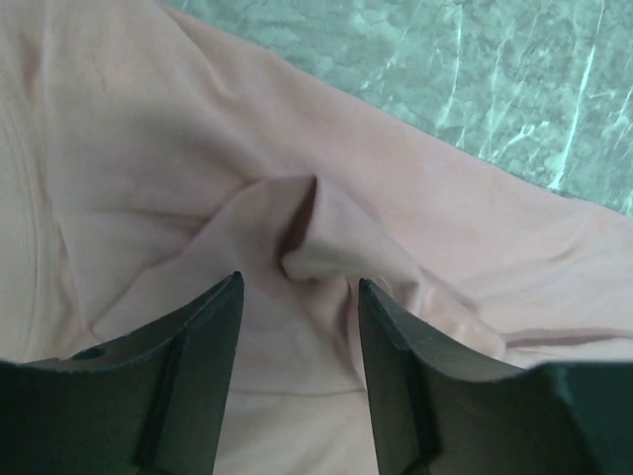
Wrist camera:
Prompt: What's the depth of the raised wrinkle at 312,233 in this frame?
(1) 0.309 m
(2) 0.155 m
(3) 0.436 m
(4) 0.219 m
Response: 2

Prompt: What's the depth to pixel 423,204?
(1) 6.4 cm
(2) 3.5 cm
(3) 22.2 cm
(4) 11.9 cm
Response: 3

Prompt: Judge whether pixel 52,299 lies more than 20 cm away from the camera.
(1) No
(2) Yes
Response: 1

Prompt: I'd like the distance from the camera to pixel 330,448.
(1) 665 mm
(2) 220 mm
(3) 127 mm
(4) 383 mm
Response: 2

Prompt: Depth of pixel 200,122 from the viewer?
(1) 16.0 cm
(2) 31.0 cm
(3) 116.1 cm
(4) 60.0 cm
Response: 1

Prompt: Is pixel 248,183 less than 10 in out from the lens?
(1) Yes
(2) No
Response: 1

